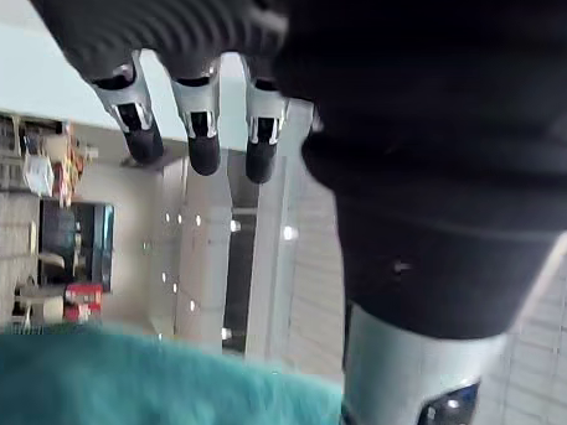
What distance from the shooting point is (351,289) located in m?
0.07

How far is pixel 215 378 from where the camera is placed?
0.11 meters

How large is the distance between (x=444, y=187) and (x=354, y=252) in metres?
0.02

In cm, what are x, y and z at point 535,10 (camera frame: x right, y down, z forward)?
(2.5, -2.0, 4.2)

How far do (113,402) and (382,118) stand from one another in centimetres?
9.5

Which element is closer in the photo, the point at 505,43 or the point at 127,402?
the point at 505,43

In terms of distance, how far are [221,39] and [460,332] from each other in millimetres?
62

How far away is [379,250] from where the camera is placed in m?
0.06

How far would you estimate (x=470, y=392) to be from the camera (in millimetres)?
72

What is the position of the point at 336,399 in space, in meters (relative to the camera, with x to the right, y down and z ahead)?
(0.017, 0.061, 0.119)

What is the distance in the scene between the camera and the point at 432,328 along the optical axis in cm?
6.4

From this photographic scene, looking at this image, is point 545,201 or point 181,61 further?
point 181,61

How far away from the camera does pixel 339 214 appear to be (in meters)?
0.07

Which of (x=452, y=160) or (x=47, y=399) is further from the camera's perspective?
(x=47, y=399)

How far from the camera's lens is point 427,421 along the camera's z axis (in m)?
0.07

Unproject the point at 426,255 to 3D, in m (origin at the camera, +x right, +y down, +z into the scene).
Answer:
(0.022, 0.007, 0.060)

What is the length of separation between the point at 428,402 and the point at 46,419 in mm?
93

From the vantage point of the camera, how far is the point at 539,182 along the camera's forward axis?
53 millimetres

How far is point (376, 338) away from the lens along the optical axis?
0.07 m
